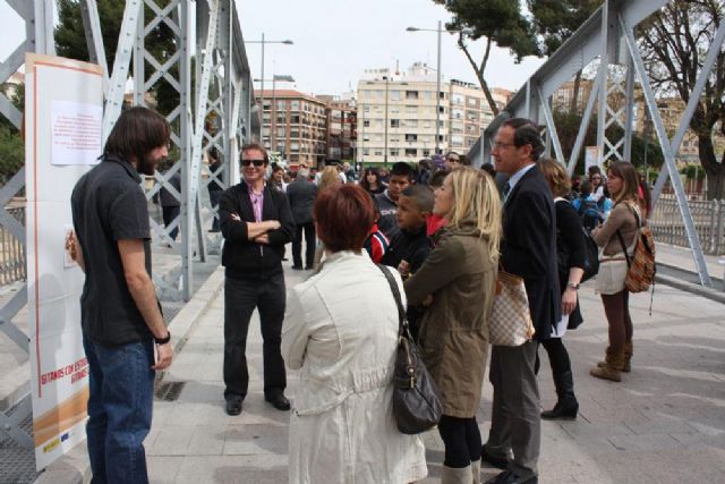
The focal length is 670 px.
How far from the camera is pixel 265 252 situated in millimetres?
4688

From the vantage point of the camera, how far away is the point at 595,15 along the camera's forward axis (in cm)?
1180

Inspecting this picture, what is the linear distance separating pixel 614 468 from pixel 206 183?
28.9 feet

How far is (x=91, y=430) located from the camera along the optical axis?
10.2 ft

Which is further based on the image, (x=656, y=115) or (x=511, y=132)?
(x=656, y=115)

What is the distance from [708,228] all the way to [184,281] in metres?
11.6

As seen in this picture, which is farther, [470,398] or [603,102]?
[603,102]

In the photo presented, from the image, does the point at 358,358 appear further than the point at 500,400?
No

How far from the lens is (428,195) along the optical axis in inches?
146

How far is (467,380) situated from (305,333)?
3.34 ft

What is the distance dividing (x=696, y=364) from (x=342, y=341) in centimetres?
505

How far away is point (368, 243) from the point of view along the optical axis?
434cm

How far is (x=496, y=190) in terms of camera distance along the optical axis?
3113mm

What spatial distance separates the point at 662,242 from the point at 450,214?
15215mm

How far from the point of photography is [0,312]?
3.69 meters

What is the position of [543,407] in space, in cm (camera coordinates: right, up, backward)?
(135, -124, -500)

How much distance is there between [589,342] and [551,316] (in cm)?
357

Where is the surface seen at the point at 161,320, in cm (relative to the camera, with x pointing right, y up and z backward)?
(-87, -34, -289)

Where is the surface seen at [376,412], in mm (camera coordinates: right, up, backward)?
(51, -614, -2412)

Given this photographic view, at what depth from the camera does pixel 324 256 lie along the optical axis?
2.53m

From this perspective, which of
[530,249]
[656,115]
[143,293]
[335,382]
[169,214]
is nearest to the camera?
[335,382]

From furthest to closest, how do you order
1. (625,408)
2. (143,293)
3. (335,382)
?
1. (625,408)
2. (143,293)
3. (335,382)

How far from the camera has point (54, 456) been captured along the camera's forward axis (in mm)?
3641
